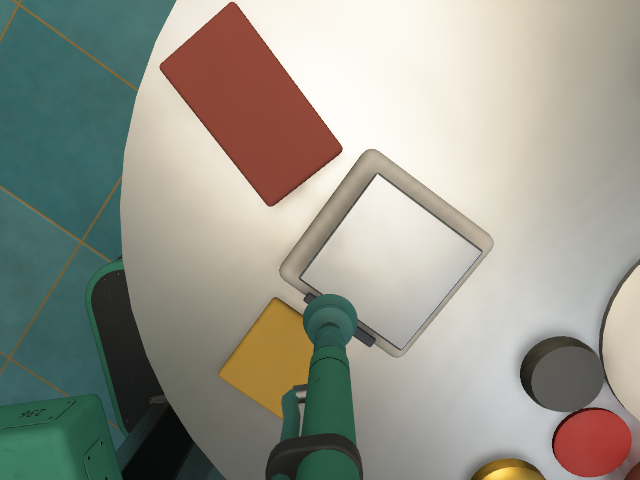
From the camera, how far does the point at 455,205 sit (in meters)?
0.412

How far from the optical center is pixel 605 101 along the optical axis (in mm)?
390

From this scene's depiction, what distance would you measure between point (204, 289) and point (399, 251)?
0.743 feet

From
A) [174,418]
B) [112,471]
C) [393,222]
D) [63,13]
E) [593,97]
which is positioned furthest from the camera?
[63,13]

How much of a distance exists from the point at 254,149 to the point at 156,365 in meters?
0.284

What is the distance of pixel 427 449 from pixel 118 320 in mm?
829

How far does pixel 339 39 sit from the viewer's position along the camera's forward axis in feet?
1.271

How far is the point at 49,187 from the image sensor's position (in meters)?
1.185

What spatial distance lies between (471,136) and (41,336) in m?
1.465

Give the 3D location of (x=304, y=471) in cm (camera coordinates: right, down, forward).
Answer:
(-0.4, 6.2, 10.1)

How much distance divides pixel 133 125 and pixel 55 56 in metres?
1.010

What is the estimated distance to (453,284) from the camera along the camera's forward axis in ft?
1.215

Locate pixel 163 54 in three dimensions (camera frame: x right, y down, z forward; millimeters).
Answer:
(-163, -194, 395)

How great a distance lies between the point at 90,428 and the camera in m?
0.438

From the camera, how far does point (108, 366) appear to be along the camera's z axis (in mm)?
996

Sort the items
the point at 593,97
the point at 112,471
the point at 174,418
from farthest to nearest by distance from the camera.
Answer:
the point at 174,418 > the point at 112,471 > the point at 593,97

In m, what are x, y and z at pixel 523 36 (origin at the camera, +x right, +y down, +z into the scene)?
(0.206, -0.206, 0.382)

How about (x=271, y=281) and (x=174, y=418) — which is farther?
(x=174, y=418)

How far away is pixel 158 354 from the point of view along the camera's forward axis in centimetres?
45.2

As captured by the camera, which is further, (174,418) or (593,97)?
(174,418)

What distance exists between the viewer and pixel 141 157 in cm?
41.3

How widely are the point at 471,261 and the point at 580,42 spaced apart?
0.818 ft

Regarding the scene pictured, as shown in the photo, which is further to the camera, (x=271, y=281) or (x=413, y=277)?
(x=271, y=281)
